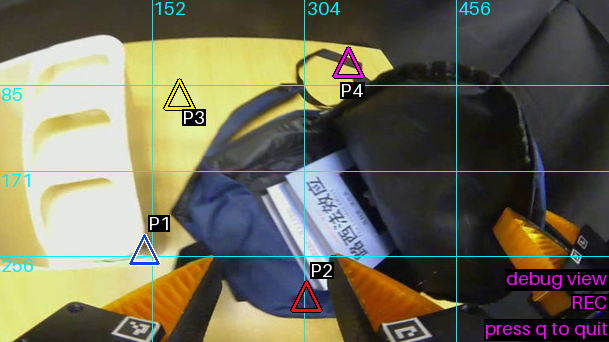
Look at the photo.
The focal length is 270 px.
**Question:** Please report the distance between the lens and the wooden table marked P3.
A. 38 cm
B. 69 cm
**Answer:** A. 38 cm

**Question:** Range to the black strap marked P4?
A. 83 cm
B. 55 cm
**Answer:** B. 55 cm

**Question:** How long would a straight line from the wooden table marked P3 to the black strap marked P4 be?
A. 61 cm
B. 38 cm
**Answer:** B. 38 cm

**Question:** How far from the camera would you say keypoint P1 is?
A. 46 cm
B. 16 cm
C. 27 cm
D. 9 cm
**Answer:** C. 27 cm

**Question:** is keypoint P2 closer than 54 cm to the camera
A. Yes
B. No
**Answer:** A. Yes

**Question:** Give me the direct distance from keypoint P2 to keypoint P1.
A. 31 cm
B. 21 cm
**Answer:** B. 21 cm

